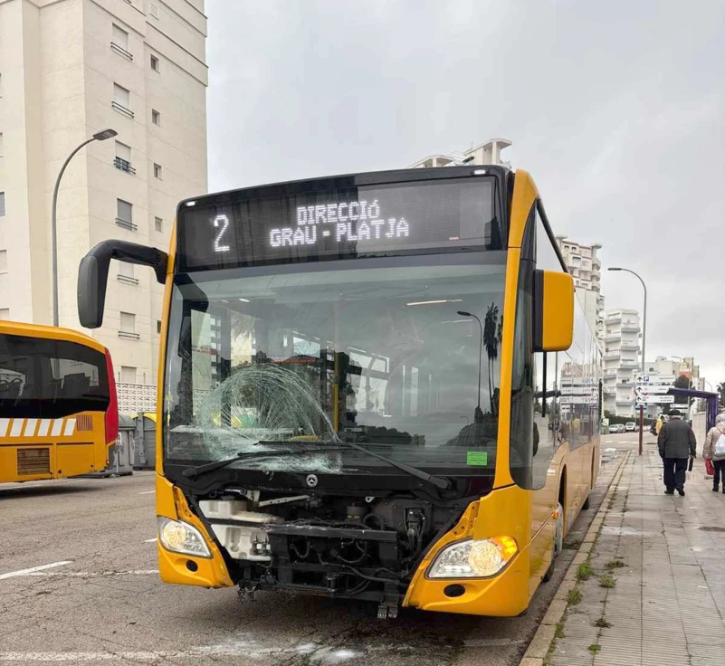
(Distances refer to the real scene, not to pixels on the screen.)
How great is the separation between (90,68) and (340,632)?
33012 millimetres

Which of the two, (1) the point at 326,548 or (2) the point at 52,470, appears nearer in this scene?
(1) the point at 326,548

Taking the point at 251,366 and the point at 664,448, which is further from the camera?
the point at 664,448

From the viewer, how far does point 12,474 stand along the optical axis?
43.8ft

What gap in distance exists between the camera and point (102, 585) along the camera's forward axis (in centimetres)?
635

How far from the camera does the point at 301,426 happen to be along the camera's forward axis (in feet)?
14.5

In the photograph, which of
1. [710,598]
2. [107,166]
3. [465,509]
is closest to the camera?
[465,509]

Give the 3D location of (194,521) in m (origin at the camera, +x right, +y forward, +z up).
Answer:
(-1.13, 4.67, -1.27)

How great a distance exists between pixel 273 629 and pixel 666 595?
11.5ft

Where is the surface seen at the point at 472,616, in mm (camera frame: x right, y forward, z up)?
(842, 5301, -2164)

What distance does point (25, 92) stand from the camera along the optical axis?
31688 millimetres

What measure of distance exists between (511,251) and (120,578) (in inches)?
192

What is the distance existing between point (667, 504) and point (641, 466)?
38.2 feet

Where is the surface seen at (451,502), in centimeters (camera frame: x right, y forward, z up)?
(52, 410, -100)

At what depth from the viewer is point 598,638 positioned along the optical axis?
4902 mm

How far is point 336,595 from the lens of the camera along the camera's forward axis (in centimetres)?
429

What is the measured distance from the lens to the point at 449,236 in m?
4.46

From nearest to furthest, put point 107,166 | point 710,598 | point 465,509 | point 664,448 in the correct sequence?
1. point 465,509
2. point 710,598
3. point 664,448
4. point 107,166

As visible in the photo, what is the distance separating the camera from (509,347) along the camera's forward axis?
423cm

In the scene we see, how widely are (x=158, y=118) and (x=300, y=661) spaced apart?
3651 cm

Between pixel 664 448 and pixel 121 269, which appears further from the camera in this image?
pixel 121 269

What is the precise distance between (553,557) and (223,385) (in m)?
3.82

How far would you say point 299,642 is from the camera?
4.72 m
